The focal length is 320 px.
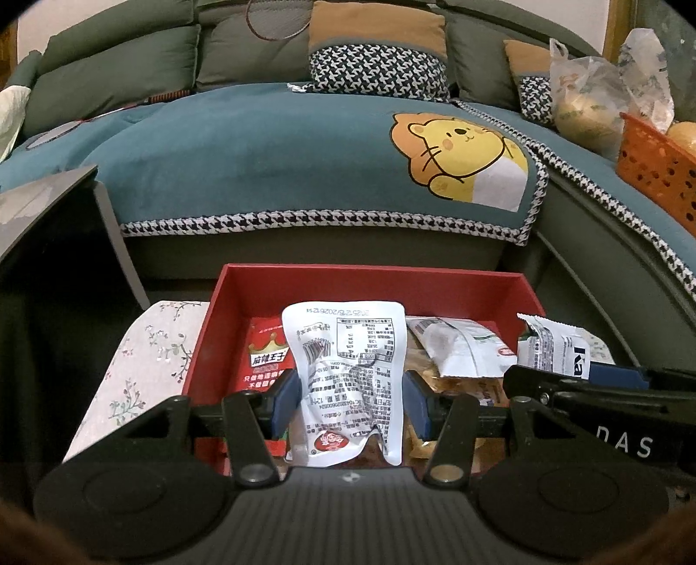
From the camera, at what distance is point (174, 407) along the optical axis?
0.082 metres

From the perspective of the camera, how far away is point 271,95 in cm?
57.7

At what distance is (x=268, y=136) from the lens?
38.4 cm

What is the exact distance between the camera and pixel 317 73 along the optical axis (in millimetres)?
626

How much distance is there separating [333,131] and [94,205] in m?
0.361

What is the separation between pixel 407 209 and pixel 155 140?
392 millimetres

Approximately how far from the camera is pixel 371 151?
0.402 metres

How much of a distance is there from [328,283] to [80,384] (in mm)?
411

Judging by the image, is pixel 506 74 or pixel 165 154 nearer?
pixel 165 154

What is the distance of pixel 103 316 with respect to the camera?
41.2cm

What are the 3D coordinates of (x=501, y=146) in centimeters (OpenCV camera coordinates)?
(23.4, -24.1, 42.4)

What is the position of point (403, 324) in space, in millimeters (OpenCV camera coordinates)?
(27, 12, 167)

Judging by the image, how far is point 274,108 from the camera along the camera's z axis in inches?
16.83

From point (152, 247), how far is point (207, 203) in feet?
0.444

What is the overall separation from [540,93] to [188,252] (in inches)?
34.21

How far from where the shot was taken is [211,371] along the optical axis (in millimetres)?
221

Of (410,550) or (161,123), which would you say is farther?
(161,123)

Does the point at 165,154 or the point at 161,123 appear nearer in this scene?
the point at 165,154

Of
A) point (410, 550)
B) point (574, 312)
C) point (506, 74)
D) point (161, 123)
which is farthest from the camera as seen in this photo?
point (506, 74)

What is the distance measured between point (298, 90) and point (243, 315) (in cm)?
60.7

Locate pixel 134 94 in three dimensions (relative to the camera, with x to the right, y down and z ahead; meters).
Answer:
(-0.679, -0.652, 0.693)

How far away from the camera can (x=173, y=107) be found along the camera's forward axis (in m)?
0.516

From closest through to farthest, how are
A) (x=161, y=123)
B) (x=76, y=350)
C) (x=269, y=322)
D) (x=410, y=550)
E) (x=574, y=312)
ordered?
(x=410, y=550)
(x=269, y=322)
(x=76, y=350)
(x=161, y=123)
(x=574, y=312)
